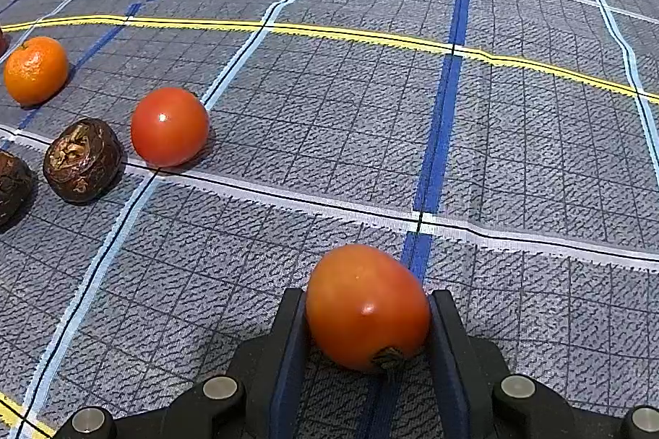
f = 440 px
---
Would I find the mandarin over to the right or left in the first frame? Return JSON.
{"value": "left"}
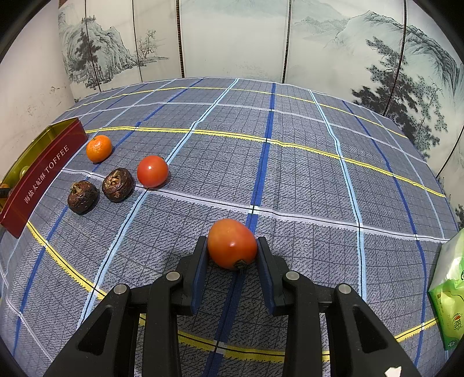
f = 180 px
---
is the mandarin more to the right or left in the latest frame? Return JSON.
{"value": "left"}
